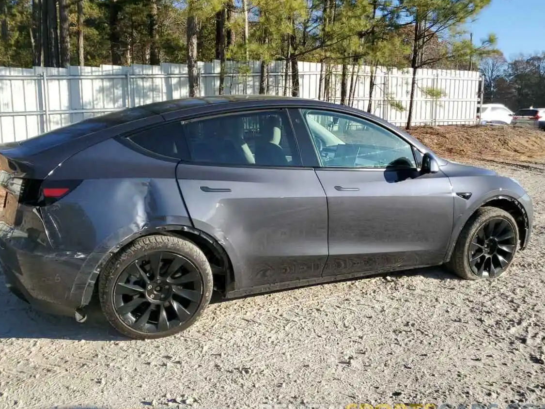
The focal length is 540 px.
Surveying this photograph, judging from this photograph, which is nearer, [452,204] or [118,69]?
[452,204]

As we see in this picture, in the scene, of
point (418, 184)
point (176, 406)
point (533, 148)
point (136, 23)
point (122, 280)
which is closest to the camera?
point (176, 406)

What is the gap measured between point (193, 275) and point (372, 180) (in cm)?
163

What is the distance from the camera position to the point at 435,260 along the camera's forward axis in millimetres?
4742

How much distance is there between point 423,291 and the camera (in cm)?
469

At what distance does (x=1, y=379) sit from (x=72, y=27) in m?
30.6

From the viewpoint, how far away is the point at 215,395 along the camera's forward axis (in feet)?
10.1

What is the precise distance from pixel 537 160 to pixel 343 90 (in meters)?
5.91

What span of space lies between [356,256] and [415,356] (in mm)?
1014

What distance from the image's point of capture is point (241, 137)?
13.2ft

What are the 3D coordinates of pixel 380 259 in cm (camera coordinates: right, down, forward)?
(89, 46, 443)

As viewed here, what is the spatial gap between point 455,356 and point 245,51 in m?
10.2

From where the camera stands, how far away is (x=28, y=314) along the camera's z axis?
4.13m

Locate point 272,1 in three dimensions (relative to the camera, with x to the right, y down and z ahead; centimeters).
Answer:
(0, -432, 1150)

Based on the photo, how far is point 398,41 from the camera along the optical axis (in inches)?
599

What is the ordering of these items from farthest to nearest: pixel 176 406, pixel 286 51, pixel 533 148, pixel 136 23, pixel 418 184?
pixel 136 23
pixel 533 148
pixel 286 51
pixel 418 184
pixel 176 406

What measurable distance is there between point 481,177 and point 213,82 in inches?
462

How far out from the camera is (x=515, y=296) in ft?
14.9

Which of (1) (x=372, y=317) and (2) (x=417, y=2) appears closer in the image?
(1) (x=372, y=317)

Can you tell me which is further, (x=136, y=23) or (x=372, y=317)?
(x=136, y=23)

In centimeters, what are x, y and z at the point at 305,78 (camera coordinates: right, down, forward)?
(101, -389, 1665)

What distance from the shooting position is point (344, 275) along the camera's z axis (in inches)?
173

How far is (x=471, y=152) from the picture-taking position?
16.1m
